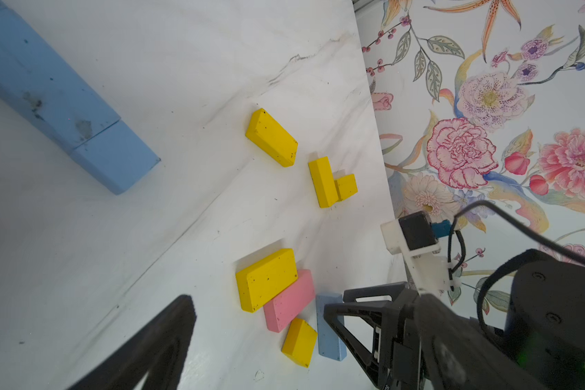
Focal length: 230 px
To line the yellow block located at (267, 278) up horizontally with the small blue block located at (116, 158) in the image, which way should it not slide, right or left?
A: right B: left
A
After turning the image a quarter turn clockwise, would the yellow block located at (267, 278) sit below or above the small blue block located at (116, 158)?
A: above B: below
B
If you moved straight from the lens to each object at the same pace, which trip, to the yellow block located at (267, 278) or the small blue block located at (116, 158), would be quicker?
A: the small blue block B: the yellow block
A
